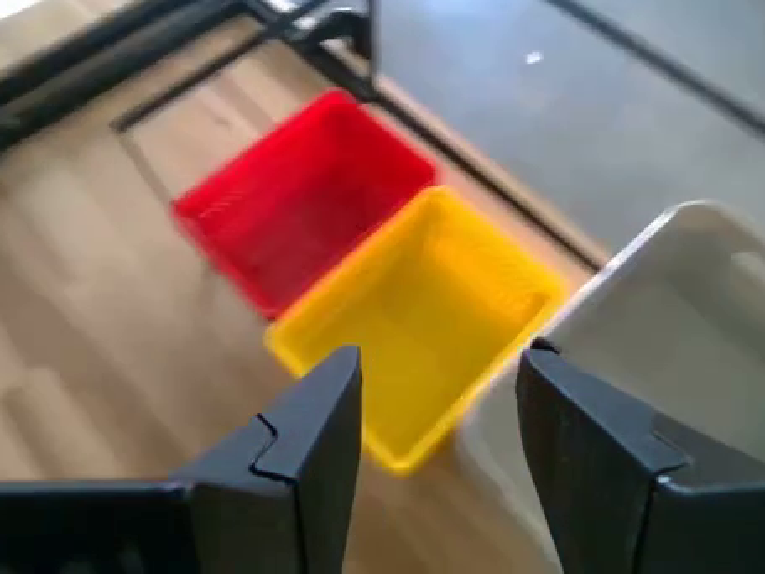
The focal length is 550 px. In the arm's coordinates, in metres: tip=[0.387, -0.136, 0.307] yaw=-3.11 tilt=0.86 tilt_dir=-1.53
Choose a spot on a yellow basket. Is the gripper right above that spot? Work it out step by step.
Yellow basket: pixel (437, 297)
Going straight down, the gripper lands at: (412, 515)
Gap right in the picture ~ 0.022 m
Gap up in the picture ~ 0.161 m
Picture right, in the arm's axes = (cos(yaw), sin(yaw)) = (cos(-3.11), sin(-3.11)) = (-1.000, -0.032)
Picture up, in the arm's axes = (-sin(yaw), cos(yaw)) = (0.032, -1.000)
Move = gap right * picture right + gap up * picture up = 0.022 * (-1.000, -0.032) + 0.161 * (0.032, -1.000) = (-0.017, -0.162) m
New position = tip + move = (0.387, -0.136) + (-0.017, -0.162) = (0.370, -0.298) m
Length of the move = sqrt((-0.017)**2 + (-0.162)**2) = 0.163 m
Lined up (within 0.02 m)? 0.163 >= 0.02, so no
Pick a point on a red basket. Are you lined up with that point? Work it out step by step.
Red basket: pixel (279, 213)
Going straight down, the gripper lands at: (412, 515)
Gap right in the picture ~ -0.108 m
Gap up in the picture ~ 0.227 m
Picture right, in the arm's axes = (cos(yaw), sin(yaw)) = (cos(-3.11), sin(-3.11)) = (-1.000, -0.032)
Picture up, in the arm's axes = (-sin(yaw), cos(yaw)) = (0.032, -1.000)
Move = gap right * picture right + gap up * picture up = -0.108 * (-1.000, -0.032) + 0.227 * (0.032, -1.000) = (0.115, -0.224) m
New position = tip + move = (0.387, -0.136) + (0.115, -0.224) = (0.502, -0.360) m
Length of the move = sqrt(0.115**2 + (-0.224)**2) = 0.252 m
Lined up (within 0.02 m)? 0.252 >= 0.02, so no
